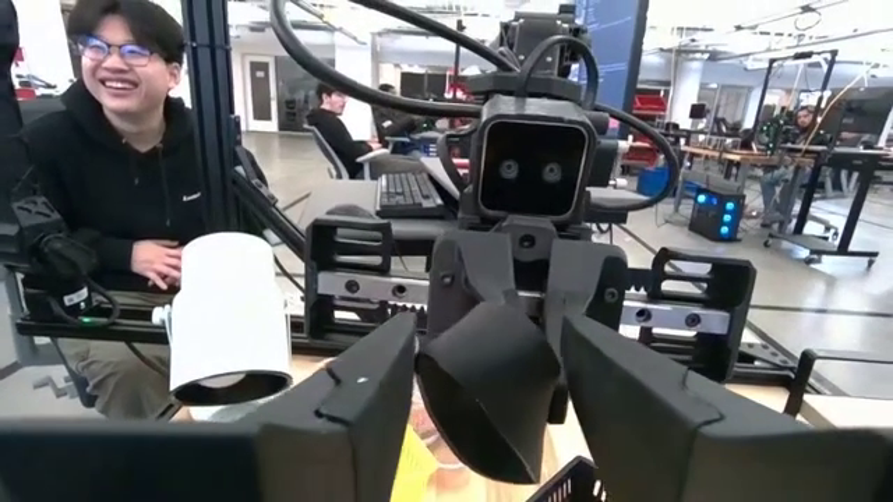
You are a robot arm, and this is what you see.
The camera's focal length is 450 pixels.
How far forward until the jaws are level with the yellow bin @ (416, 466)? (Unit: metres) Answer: 0.178 m
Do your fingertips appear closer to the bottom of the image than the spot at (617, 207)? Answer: yes
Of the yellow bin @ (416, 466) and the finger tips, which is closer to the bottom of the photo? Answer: the yellow bin @ (416, 466)
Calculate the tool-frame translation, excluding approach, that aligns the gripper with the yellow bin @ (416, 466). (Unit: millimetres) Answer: 34 mm left; 228 mm down
